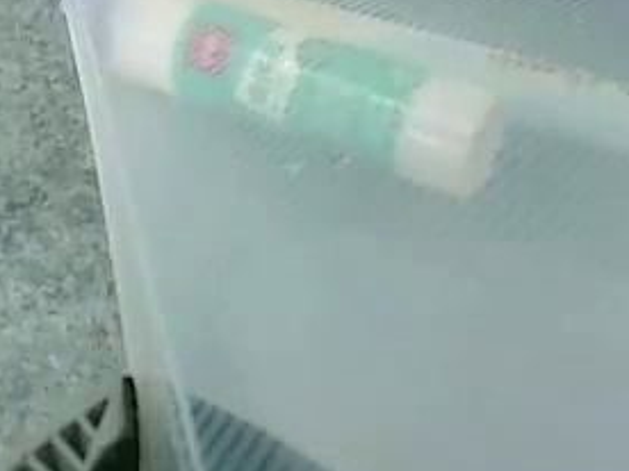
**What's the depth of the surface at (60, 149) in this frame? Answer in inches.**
approx. 9.7 inches

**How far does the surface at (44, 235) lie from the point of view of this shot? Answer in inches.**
approx. 9.7 inches

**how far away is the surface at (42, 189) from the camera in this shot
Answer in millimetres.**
approx. 246 millimetres

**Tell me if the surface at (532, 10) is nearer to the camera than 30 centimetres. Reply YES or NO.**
YES

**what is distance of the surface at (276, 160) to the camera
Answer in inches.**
approx. 7.3 inches

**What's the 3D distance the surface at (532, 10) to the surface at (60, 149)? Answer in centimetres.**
approx. 11.5 centimetres

